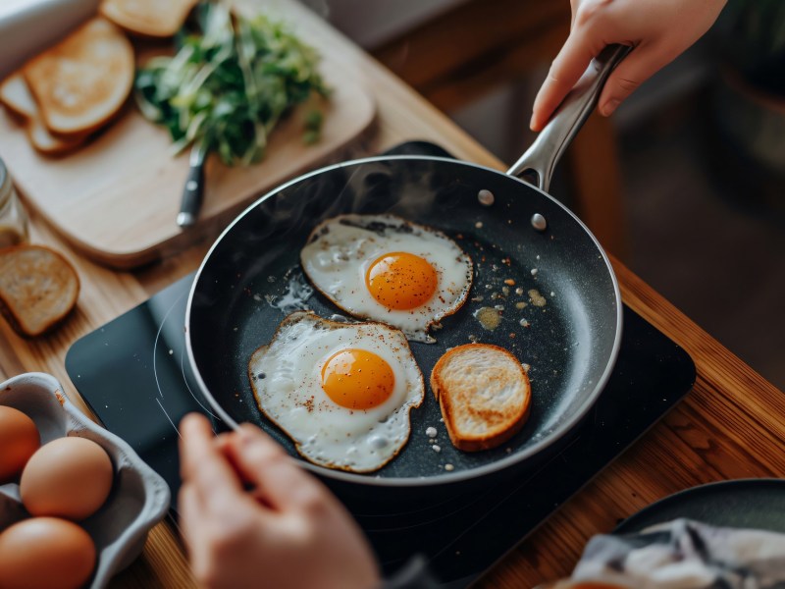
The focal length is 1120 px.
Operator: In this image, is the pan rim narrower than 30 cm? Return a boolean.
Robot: True
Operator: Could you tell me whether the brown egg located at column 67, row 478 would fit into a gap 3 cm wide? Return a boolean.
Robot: False
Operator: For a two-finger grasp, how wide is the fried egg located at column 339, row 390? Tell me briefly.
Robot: It measures about 10.1 cm.
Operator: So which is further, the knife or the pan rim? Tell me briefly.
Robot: The knife sits farther back.
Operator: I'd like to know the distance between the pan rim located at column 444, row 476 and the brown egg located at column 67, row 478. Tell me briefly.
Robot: Approximately 21.5 cm.
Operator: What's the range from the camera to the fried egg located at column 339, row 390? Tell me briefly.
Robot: 74.6 cm or so.
